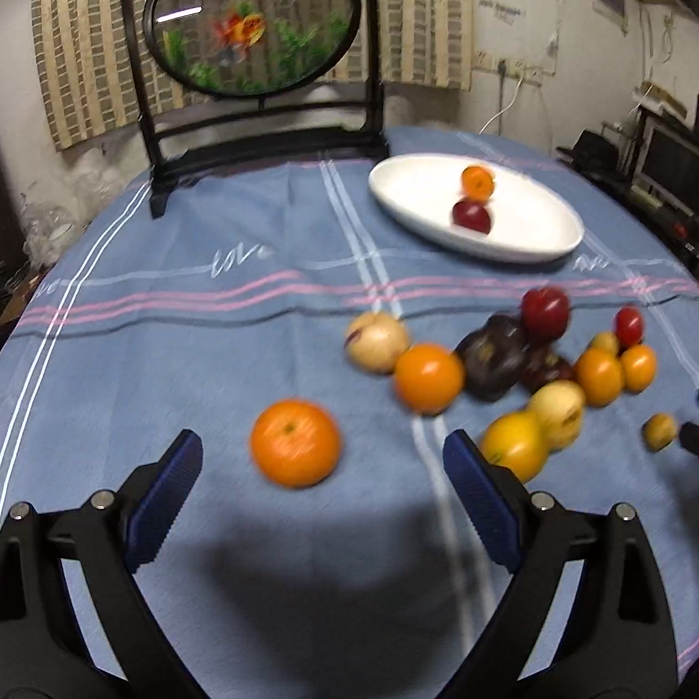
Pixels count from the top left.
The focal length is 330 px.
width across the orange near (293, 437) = 4.2 cm
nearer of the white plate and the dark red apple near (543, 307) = the dark red apple
